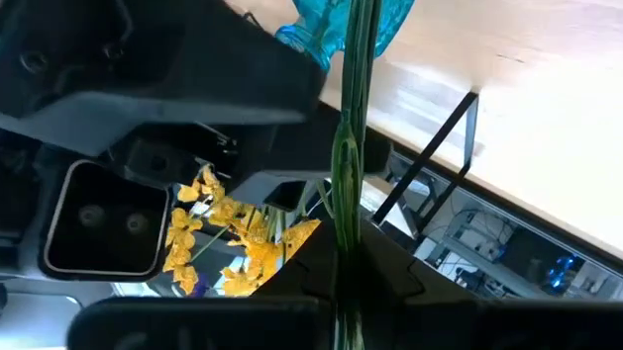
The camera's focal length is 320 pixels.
Operator: Are the camera and the spot at pixel (391, 30) less than 10 centimetres apart? Yes or no?
Robot: No.
Operator: Need depth of the spot at pixel (26, 267) from the camera. Measure in cm. Reply in plain English.
Robot: From the lens, the spot at pixel (26, 267) is about 10.8 centimetres away.
Operator: Is distance camera to the spot at pixel (612, 209) smaller than 20 centimetres? Yes or no?
Robot: No.
Operator: depth from camera for the spot at pixel (484, 90)
Measure in cm. Reply in plain English.
Robot: From the look of it, the spot at pixel (484, 90) is 33.2 centimetres from the camera.
Operator: the depth at the spot at pixel (434, 339) in cm? Reply in plain English.
Robot: The camera is separated from the spot at pixel (434, 339) by 4.6 centimetres.
Operator: The spot at pixel (175, 129) nearer to the lens than the spot at pixel (70, 72)? Yes or no?
Robot: No.
